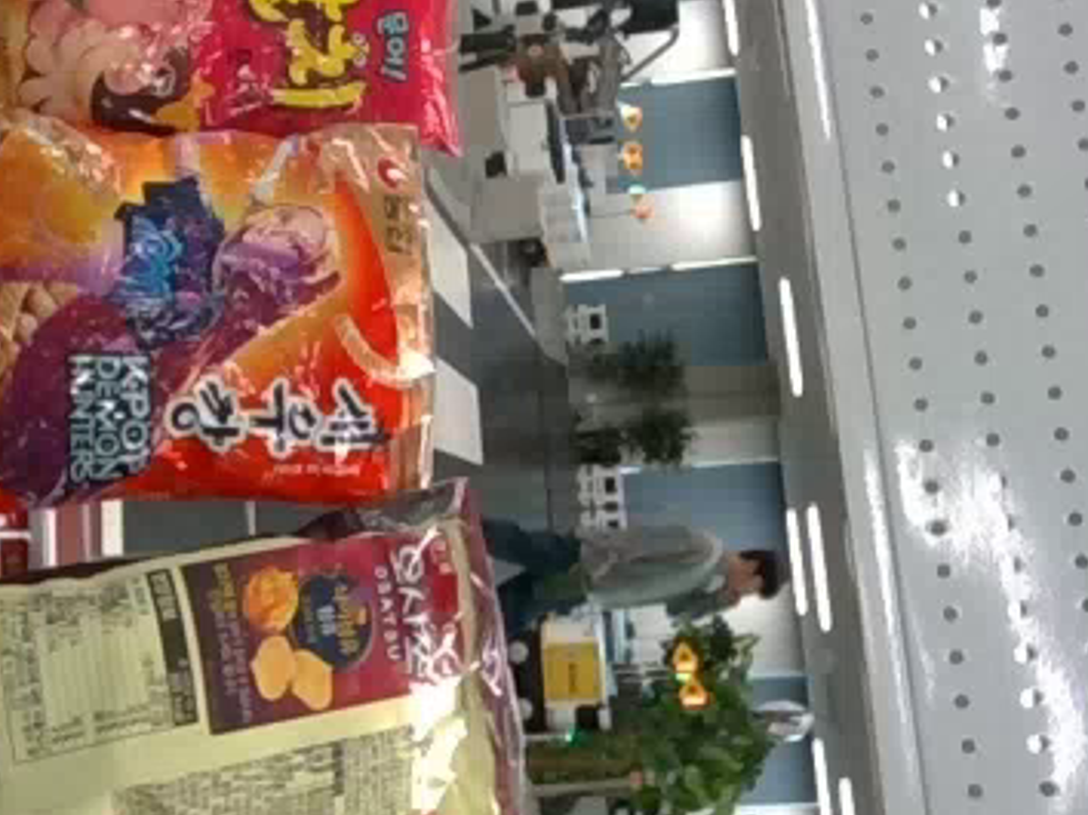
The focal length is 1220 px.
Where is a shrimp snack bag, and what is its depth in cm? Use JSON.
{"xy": [189, 315], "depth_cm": 45.6}
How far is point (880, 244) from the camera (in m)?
0.481
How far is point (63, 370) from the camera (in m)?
0.440
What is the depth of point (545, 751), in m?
7.298
